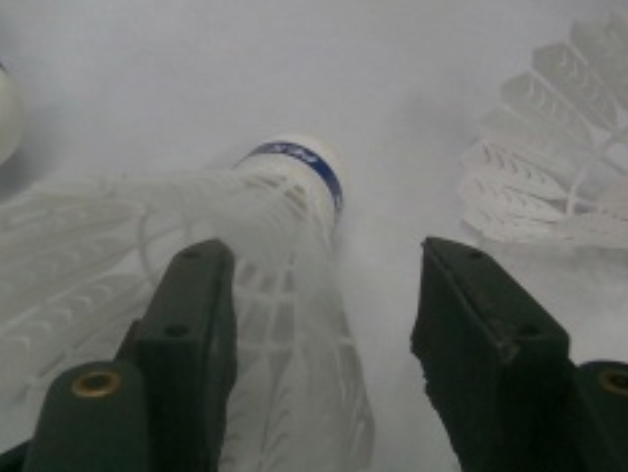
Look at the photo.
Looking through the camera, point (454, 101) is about 0.194 m away.
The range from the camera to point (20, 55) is 0.146 m.
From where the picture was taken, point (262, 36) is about 0.182 m away.
